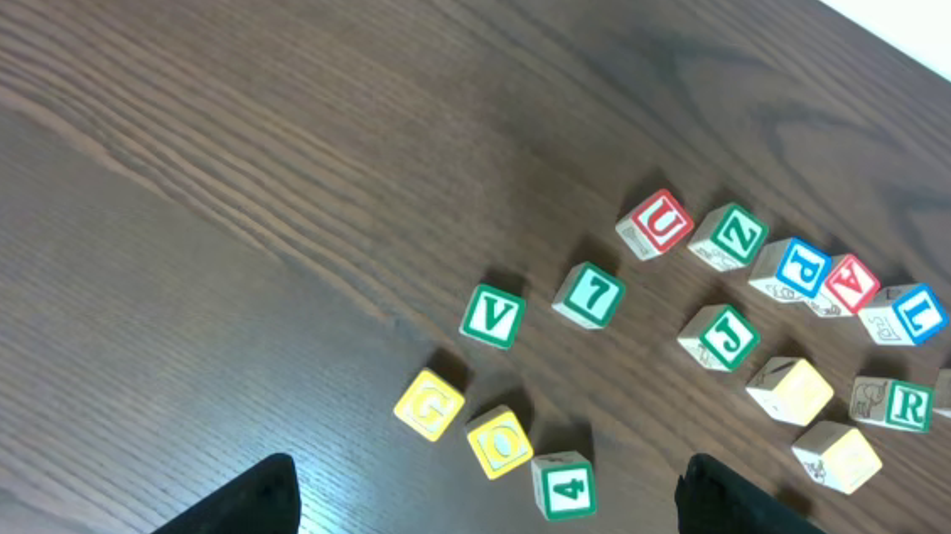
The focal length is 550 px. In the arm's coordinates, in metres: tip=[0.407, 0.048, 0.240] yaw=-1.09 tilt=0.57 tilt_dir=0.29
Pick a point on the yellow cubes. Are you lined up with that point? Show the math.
Yellow cubes: pixel (498, 440)
Spot straight below the gripper: (433, 392)
Error right in the picture ≈ 0.037 m
Error up in the picture ≈ -0.027 m
Picture right, in the arm's axes = (cos(yaw), sin(yaw)) = (cos(-1.09), sin(-1.09)) = (0.462, -0.887)
Picture up, in the arm's axes = (-sin(yaw), cos(yaw)) = (0.887, 0.462)
Move = error right × picture right + error up × picture up = 0.037 × (0.462, -0.887) + (-0.027) × (0.887, 0.462) = (-0.007, -0.045) m
Target = tip + move = (0.407, 0.048) + (-0.007, -0.045) = (0.400, 0.003) m
Distance to move = √((-0.007)² + (-0.045)²) = 0.046 m
Lined up (within 0.02 m)? 0.046 ≥ 0.02, so no
